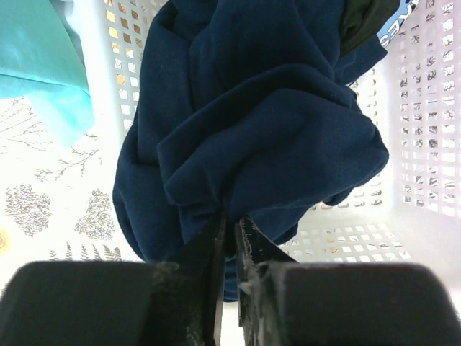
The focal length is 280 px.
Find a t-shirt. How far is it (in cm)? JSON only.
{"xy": [252, 130], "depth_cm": 12.6}
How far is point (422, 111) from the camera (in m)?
0.226
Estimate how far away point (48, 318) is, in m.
0.031
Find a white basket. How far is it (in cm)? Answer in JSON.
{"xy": [425, 144], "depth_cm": 22.8}
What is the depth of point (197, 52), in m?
0.172
